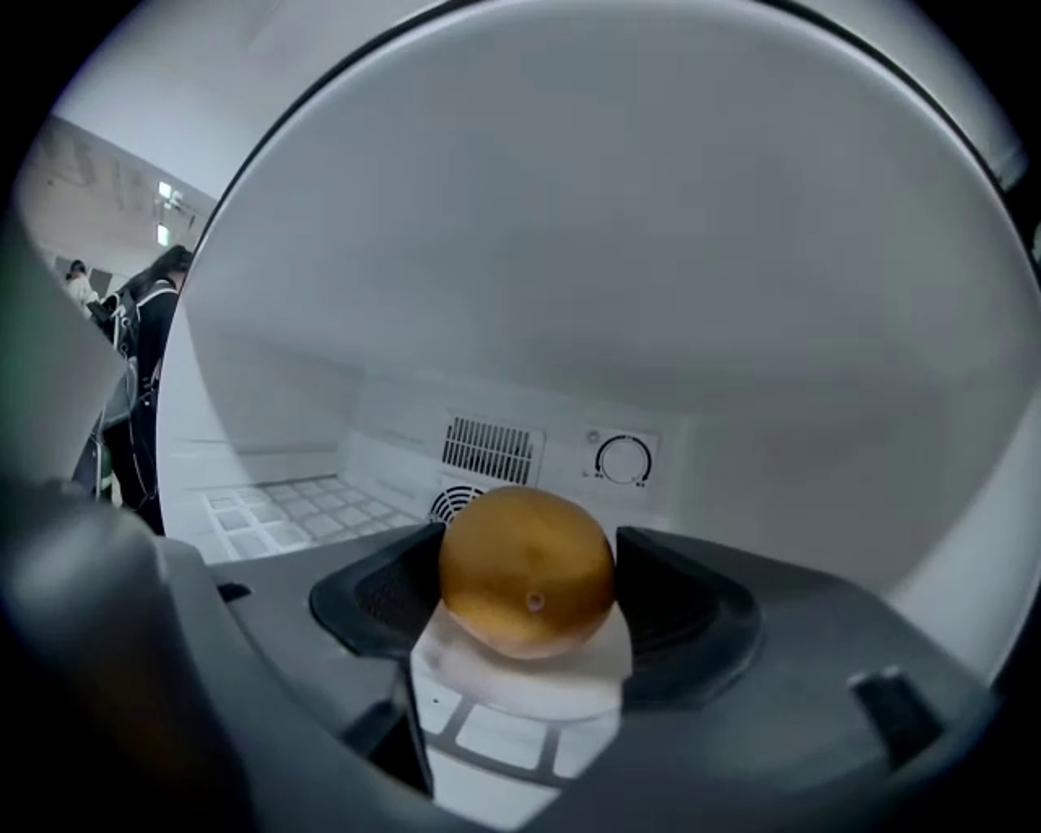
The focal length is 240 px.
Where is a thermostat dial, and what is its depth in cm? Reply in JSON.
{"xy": [622, 459], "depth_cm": 19.0}
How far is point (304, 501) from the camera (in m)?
0.171
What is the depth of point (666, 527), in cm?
17.0
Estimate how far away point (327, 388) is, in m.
0.227
